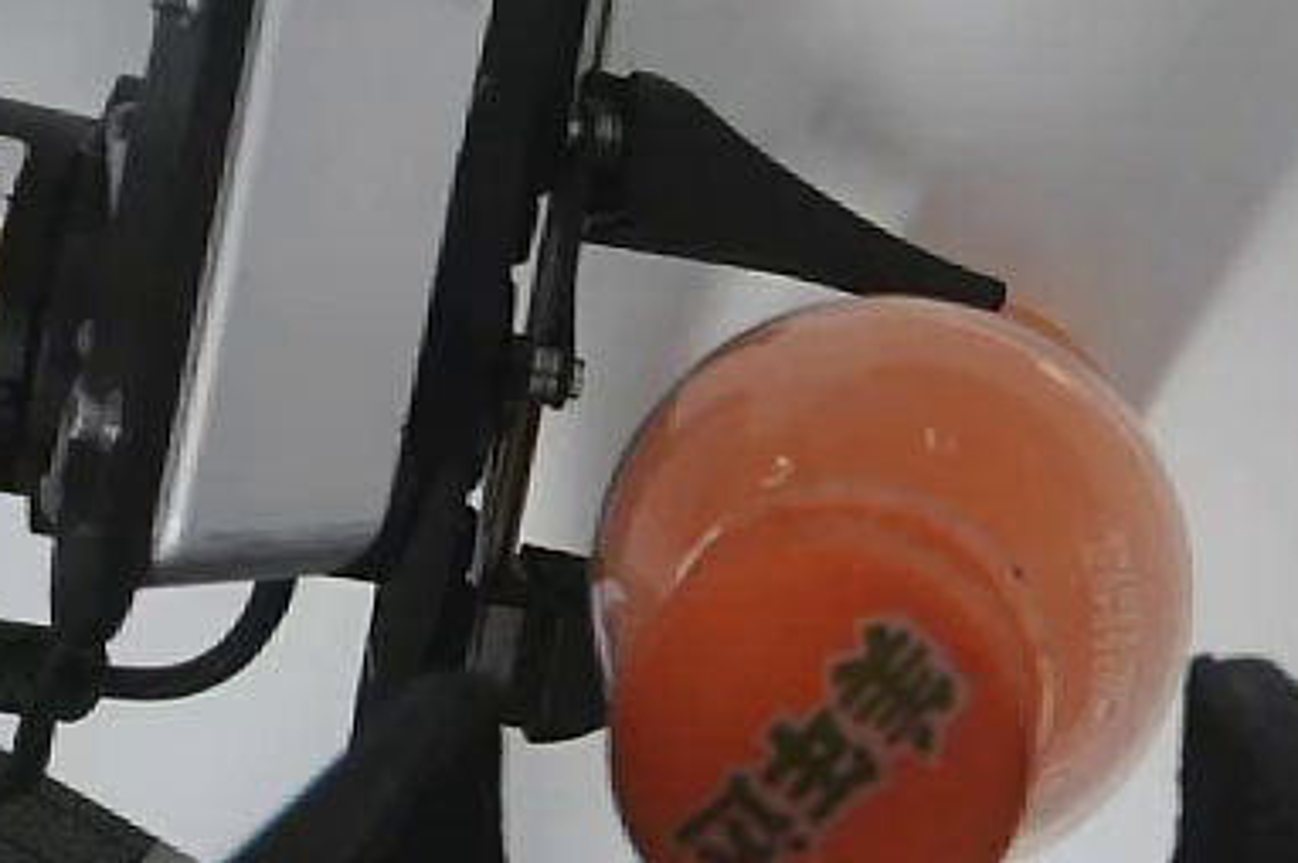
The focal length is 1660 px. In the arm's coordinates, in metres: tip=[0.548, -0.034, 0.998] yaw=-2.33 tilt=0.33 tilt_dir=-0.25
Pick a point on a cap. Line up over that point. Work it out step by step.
Cap: at (847, 745)
Where the gripper would land: (845, 797)
Gap right in the image ≈ 0.002 m
Gap up in the image ≈ 0.007 m
Image right, in the arm's axes = (cos(yaw), sin(yaw)) = (cos(-2.33), sin(-2.33)) = (-0.688, -0.725)
Image up, in the arm's axes = (-sin(yaw), cos(yaw)) = (0.725, -0.688)
Move = gap right × image right + gap up × image up = 0.002 × (-0.688, -0.725) + 0.007 × (0.725, -0.688) = (0.004, -0.006) m
New position = tip + move = (0.548, -0.034) + (0.004, -0.006) = (0.552, -0.040) m
Distance to move = √(0.004² + (-0.006)²) = 0.007 m
Already lined up (within 0.02 m)? 0.007 < 0.02, so yes
